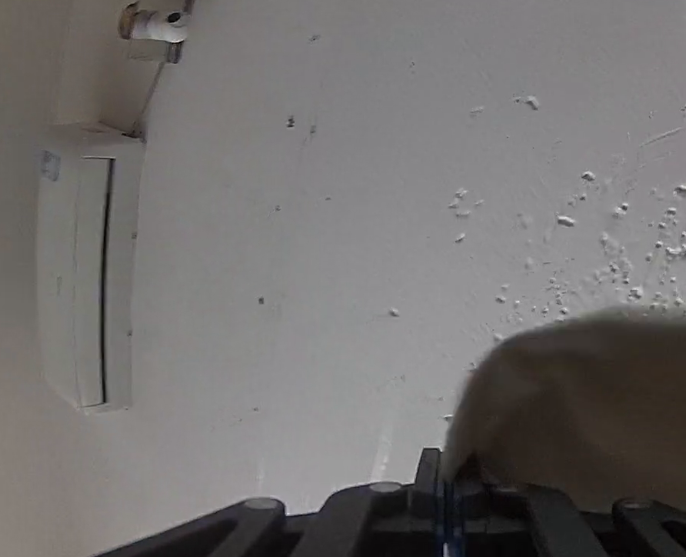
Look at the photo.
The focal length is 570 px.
[request] For this photo, is the surface at <48, 359> or the surface at <60, 461> closer to the camera? Answer in a sentence.
[reply] The surface at <48, 359> is nearer.
[request] Distance from camera: which is greater, the surface at <275, 286> or the surface at <38, 296>? Answer in a sentence.
[reply] The surface at <38, 296> lies farther out.
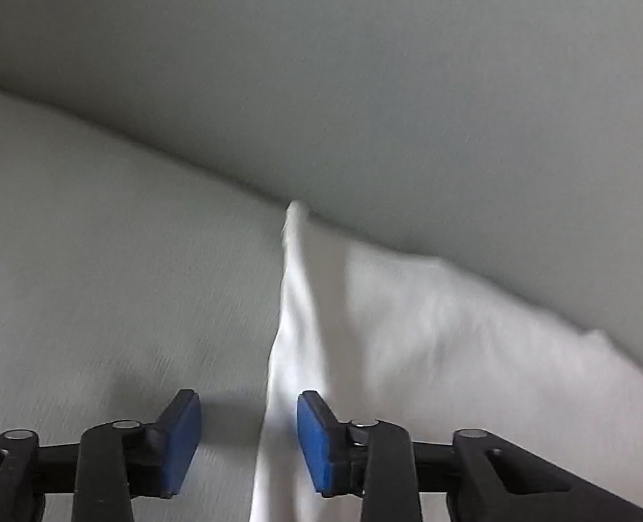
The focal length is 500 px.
[request] For this photo, is the surface at <32, 130> or the surface at <46, 395> closer to the camera? Answer in a sentence.
[reply] The surface at <46, 395> is nearer.
[request] Distance from camera: which is greater, the surface at <446, 258> or the surface at <82, 160>? Answer in a sentence.
[reply] The surface at <446, 258> lies farther out.
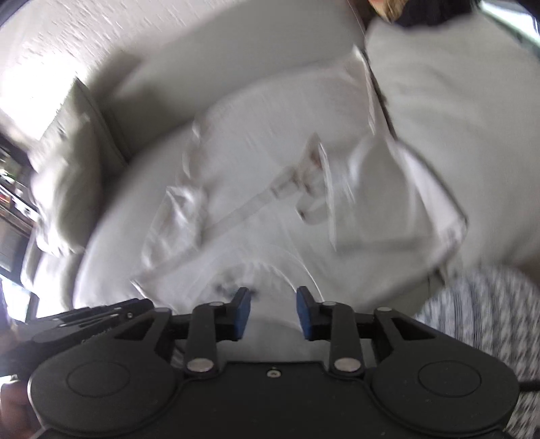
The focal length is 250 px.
[request] For this photo, is the surface at <377, 266> or the surface at <225, 212> closer to the camera? Answer in a sentence.
[reply] The surface at <377, 266> is nearer.
[request] Distance from camera: which is greater, the surface at <428, 219> or the surface at <178, 68>? Answer in a sentence.
[reply] The surface at <178, 68> lies farther out.
